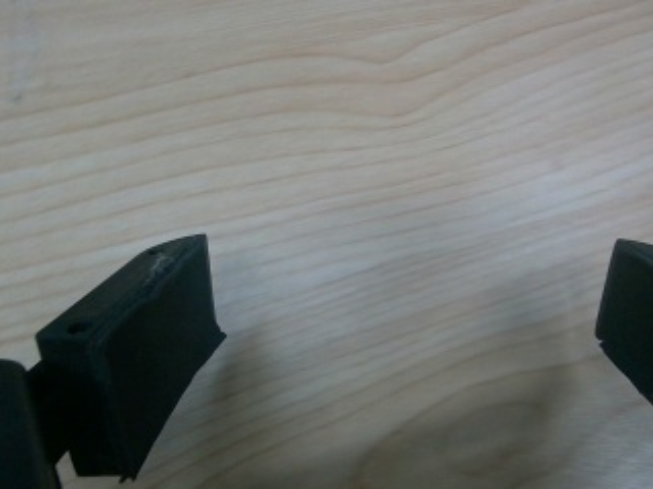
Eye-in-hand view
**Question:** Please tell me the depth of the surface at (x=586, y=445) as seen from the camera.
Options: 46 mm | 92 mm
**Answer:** 92 mm

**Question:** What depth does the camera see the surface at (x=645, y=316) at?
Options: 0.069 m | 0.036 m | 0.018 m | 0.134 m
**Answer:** 0.069 m

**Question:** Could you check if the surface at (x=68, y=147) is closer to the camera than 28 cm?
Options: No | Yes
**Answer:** Yes

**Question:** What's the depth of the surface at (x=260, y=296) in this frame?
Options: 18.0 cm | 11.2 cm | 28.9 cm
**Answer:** 11.2 cm

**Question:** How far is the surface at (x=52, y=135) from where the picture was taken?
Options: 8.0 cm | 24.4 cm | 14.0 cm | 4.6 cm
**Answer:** 14.0 cm

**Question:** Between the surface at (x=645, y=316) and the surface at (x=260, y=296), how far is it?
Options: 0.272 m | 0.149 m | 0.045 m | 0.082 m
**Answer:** 0.082 m

